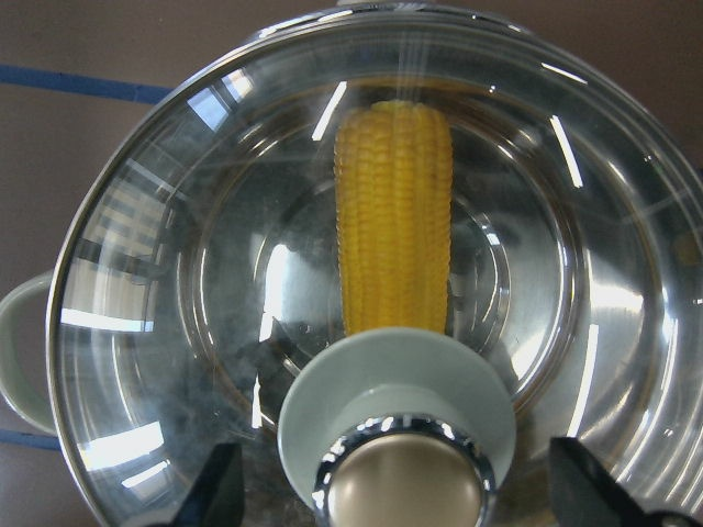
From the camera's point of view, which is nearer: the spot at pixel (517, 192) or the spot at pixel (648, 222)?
spot at pixel (648, 222)
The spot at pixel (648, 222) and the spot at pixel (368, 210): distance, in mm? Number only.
105
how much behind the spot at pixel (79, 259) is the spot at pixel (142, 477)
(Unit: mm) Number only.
26
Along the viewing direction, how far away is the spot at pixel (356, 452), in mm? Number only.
121
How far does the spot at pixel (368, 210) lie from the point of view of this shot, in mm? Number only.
209
